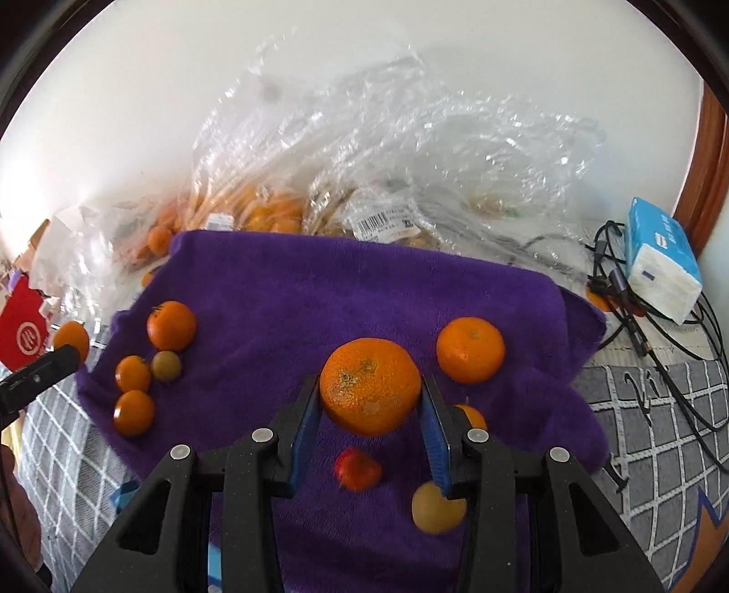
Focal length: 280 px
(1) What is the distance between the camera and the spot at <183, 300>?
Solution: About 22.0 centimeters.
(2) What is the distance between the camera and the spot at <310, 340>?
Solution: About 18.7 centimeters.
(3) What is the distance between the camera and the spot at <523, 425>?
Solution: About 12.8 centimeters.
